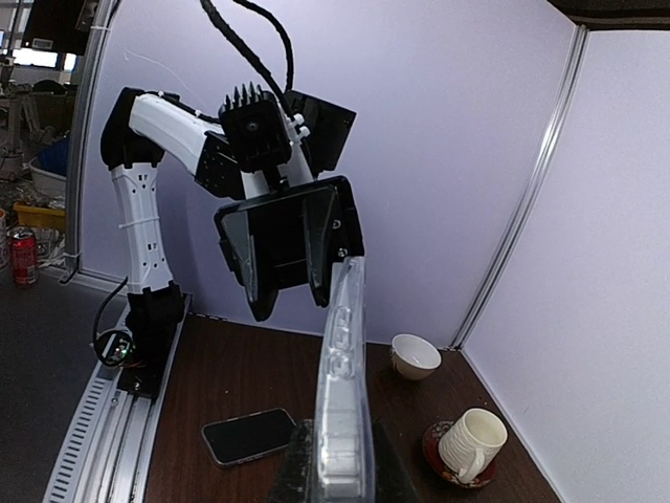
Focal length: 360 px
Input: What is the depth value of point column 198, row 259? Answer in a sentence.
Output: The range from the camera to point column 198, row 259 is 70.9 cm.
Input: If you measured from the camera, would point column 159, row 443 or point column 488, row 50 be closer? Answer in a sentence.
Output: Looking at point column 159, row 443 and point column 488, row 50, what sits nearer the lens is point column 159, row 443.
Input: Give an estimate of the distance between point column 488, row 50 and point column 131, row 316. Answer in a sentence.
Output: Taking depth into account, point column 488, row 50 and point column 131, row 316 are 85.6 cm apart.
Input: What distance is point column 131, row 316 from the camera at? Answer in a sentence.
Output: Point column 131, row 316 is at a depth of 48.0 cm.
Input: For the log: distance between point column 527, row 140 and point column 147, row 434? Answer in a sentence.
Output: The actual distance between point column 527, row 140 and point column 147, row 434 is close to 96.5 cm.
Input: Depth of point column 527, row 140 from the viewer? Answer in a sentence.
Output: The z-distance from the camera to point column 527, row 140 is 75.8 cm.
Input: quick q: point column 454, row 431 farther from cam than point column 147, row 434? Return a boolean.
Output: true
